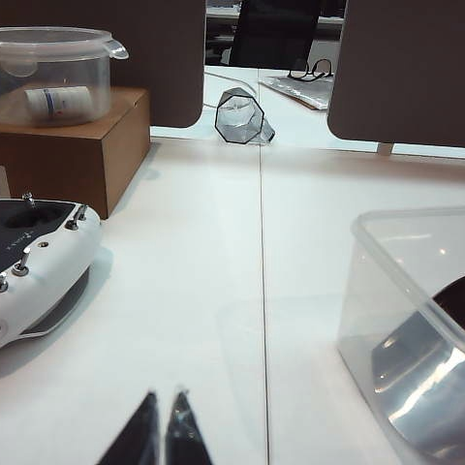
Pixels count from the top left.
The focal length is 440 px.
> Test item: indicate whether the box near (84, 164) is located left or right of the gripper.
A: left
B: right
A
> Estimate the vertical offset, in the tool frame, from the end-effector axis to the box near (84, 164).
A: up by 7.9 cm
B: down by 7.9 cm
B
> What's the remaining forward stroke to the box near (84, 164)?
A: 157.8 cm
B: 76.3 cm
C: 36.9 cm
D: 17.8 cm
C
